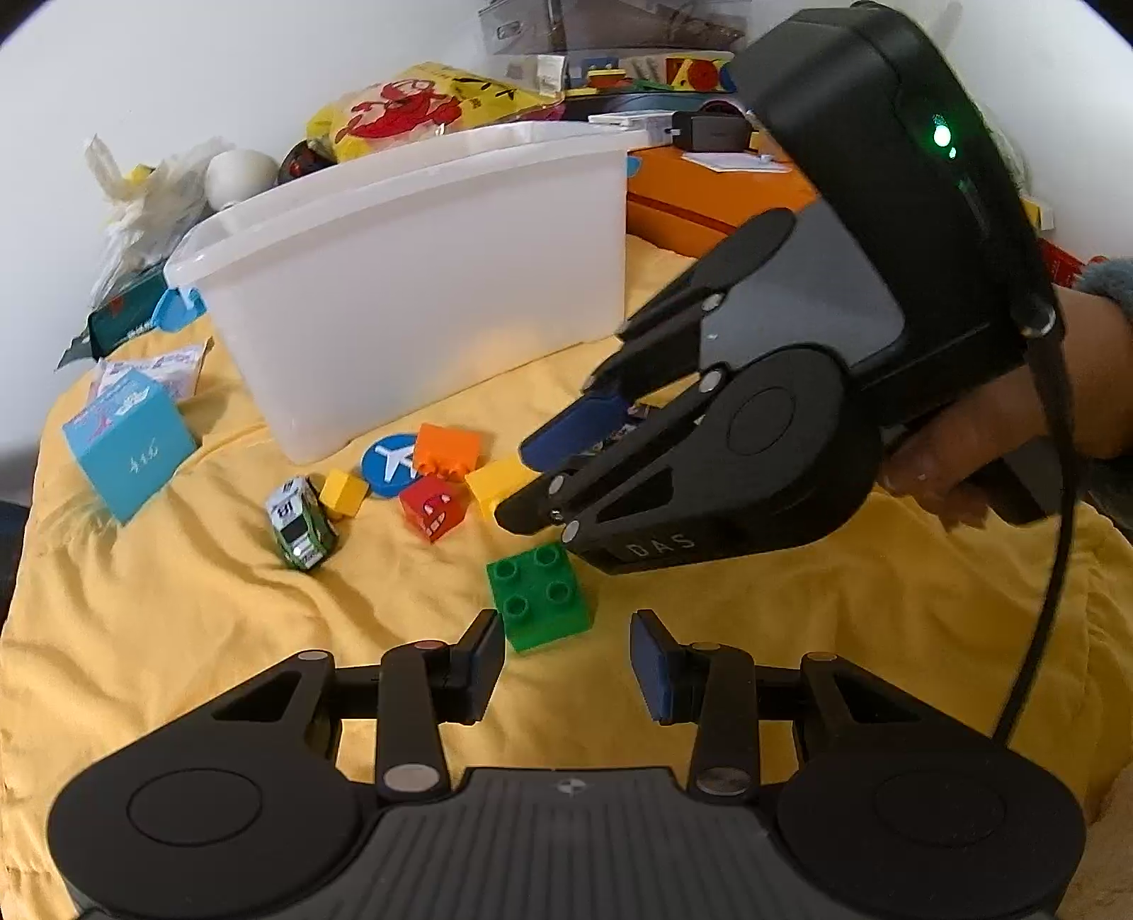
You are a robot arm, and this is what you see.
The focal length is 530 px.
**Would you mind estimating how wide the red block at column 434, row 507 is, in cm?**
Around 2.7 cm.

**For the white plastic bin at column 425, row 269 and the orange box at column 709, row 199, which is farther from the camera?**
The orange box.

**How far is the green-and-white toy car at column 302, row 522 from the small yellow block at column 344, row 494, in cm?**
Around 2.8 cm.

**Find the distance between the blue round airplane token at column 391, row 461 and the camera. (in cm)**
Around 25.8 cm.

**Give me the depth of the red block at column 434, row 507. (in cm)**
Around 22.5 cm.

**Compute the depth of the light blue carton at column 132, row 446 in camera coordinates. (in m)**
Around 0.252 m.

